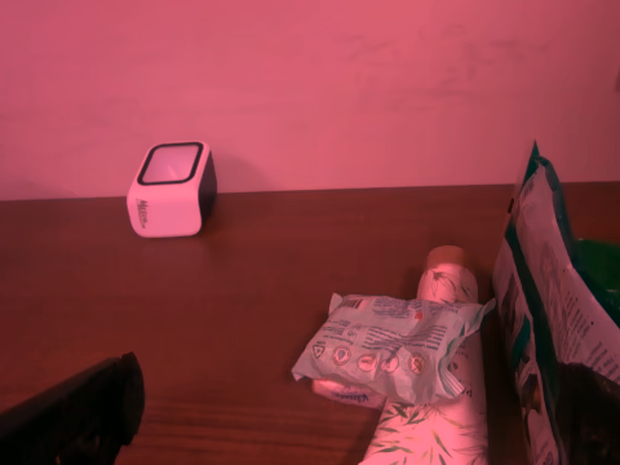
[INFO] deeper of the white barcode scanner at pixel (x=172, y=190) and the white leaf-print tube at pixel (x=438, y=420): the white barcode scanner
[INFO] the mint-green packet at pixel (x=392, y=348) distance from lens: 10.3in
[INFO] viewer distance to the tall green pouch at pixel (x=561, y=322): 7.3in
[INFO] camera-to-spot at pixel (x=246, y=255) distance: 19.2in
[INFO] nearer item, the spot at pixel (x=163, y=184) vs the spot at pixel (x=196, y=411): the spot at pixel (x=196, y=411)
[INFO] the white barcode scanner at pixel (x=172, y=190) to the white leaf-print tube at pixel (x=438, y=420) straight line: 15.9in
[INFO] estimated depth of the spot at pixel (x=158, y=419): 11.9in
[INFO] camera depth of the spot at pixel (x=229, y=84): 22.8in
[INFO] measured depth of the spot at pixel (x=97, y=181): 26.9in
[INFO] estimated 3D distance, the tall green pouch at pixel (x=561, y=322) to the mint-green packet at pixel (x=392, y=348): 4.1in
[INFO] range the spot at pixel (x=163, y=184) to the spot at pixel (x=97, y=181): 8.5in
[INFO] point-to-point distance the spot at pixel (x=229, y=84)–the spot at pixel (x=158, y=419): 17.1in
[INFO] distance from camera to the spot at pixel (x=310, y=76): 22.1in
